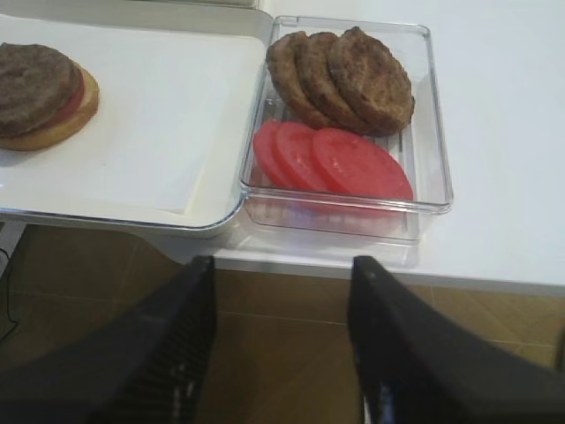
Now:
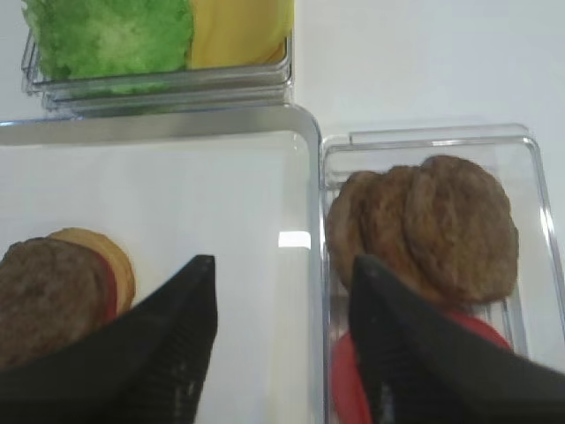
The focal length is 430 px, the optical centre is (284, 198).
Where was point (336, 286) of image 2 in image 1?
[270, 113]
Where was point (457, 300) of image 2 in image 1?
[361, 109]
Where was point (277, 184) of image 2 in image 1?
[235, 64]
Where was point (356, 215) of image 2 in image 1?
[293, 44]
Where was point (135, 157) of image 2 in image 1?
[121, 36]
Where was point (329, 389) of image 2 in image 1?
[252, 146]
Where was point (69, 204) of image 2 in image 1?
hidden
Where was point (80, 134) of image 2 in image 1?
[81, 14]
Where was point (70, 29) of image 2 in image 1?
out of view
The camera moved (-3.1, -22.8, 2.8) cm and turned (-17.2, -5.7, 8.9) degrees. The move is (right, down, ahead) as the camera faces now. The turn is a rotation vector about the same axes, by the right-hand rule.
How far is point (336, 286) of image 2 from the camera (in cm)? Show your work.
In image 1: (270, 113)
Lens distortion: small
With the camera's turn undone = (270, 113) rotated by (17.2, 5.7, -8.9) degrees = (288, -34)
Parallax in y = -34 − 286 = -320 px
Pixels from centre = -34 − 198 = -232 px
Depth = (focal length × move down − pixels from centre × move ahead) ÷ parallax = (430 × (-22.8) − (-232) × 2.8) ÷ (-320) = (-9804 − (-649.6)) ÷ (-320) = -9154.4 ÷ (-320) = 28.6 cm
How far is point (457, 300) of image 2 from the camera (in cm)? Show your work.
In image 1: (361, 109)
Lens distortion: small
With the camera's turn undone = (361, 109) rotated by (17.2, 5.7, -8.9) degrees = (391, -60)
Parallax in y = -60 − 300 = -360 px
Pixels from centre = -60 − 198 = -258 px
Depth = (focal length × move down − pixels from centre × move ahead) ÷ parallax = (430 × (-22.8) − (-258) × 2.8) ÷ (-360) = (-9804 − (-722.4)) ÷ (-360) = -9081.6 ÷ (-360) = 25.2 cm
